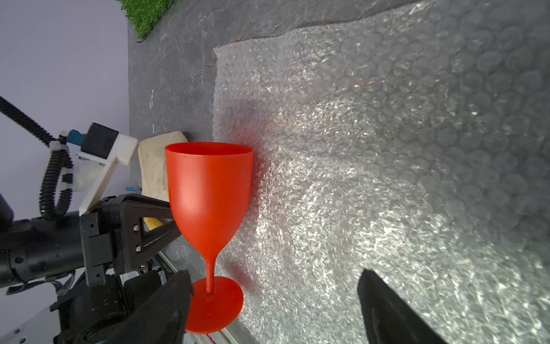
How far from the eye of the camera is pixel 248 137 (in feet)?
0.776

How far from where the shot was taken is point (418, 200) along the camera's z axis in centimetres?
14.0

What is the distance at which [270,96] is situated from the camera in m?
0.212

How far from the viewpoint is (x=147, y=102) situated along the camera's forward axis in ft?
1.405

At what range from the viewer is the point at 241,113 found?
0.242 metres

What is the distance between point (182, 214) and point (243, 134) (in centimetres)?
10.3

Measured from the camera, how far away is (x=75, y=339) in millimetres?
313

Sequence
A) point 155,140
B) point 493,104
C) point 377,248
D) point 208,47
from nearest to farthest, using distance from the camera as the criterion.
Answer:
point 493,104
point 377,248
point 208,47
point 155,140

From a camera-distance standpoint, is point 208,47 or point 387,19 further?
point 208,47

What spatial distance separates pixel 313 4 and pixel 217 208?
0.179 m

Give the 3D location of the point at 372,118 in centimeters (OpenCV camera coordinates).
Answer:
(6.9, -3.6, 15.3)

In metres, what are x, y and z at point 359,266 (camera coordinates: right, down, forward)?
(0.065, 0.068, 0.169)

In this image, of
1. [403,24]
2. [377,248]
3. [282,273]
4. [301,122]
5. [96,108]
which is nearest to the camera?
[403,24]

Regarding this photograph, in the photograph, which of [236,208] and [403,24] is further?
[236,208]

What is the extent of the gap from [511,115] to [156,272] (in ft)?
1.705

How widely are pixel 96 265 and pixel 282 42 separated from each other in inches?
10.35

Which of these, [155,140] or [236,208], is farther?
[155,140]

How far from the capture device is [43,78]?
0.449 meters

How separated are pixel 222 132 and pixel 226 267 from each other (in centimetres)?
16.5

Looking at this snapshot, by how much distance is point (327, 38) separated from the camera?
6.66 inches

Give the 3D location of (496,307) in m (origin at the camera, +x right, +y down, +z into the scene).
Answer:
(0.121, 0.069, 0.122)

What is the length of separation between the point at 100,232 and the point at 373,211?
0.811ft

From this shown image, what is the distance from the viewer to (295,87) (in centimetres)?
19.2
